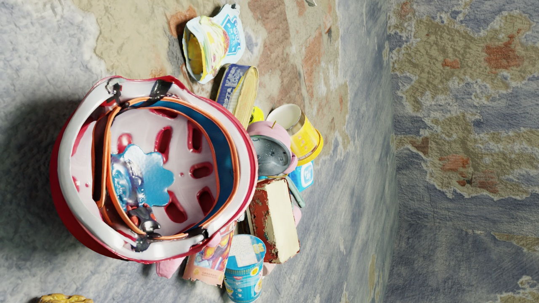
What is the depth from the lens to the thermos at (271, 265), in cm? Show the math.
Edge pixels: (299, 208), (263, 276)
True size across the view ≈ 18.4 cm
Apparent size = √((299 - 263)² + (276 - 208)²) = 77 px
Focal length ≈ 390 px
Depth = focal length · true size / apparent size = 390 · 18.4 / 77 = 93.2 cm
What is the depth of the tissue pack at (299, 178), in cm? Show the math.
Edge pixels: (289, 177), (313, 161)
True size across the view ≈ 7.9 cm
Apparent size = √((313 - 289)² + (177 - 161)²) = 29 px
Depth = focal length · true size / apparent size = 390 · 7.9 / 29 = 106.2 cm
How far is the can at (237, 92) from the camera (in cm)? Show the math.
Edge pixels: (255, 67), (242, 124)
True size across the view ≈ 11.1 cm
Apparent size = √((255 - 242)² + (124 - 67)²) = 58 px
Depth = focal length · true size / apparent size = 390 · 11.1 / 58 = 74.6 cm
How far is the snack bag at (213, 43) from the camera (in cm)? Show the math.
Edge pixels: (203, 15), (203, 84)
True size across the view ≈ 12.5 cm
Apparent size = 84 - 15 = 69 px
Depth = focal length · true size / apparent size = 390 · 12.5 / 69 = 70.7 cm
